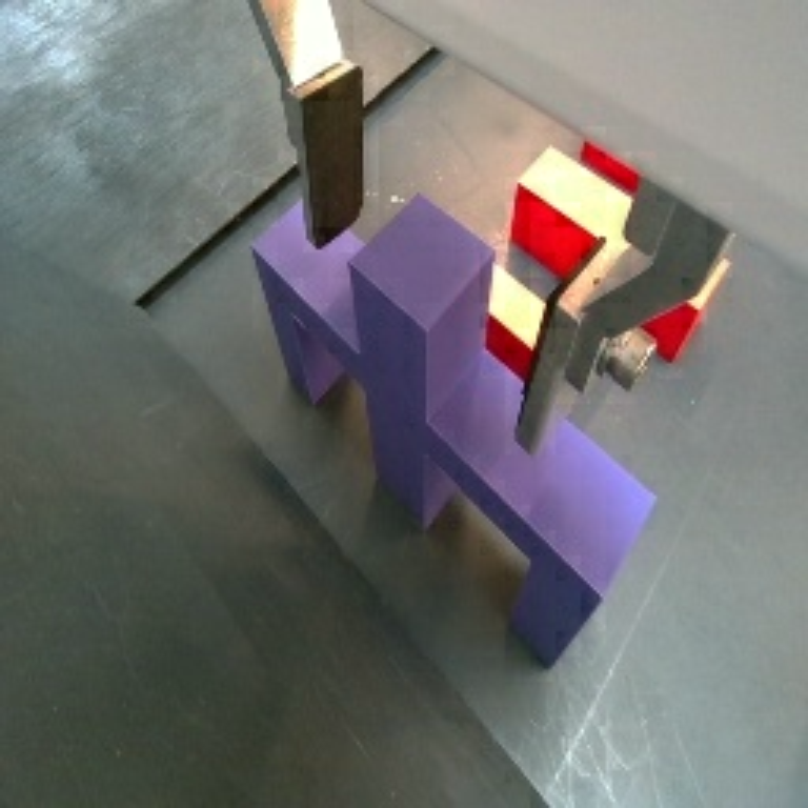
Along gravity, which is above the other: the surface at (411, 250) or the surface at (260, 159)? the surface at (411, 250)
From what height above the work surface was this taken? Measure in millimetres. 201 mm
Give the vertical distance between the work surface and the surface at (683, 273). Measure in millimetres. 135 mm
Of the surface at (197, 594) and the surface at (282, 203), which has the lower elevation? the surface at (282, 203)
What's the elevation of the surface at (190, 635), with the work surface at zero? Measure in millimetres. 67 mm
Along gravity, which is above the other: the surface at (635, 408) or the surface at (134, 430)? the surface at (134, 430)
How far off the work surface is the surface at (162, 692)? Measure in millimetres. 78 mm
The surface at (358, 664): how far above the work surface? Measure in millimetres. 34 mm
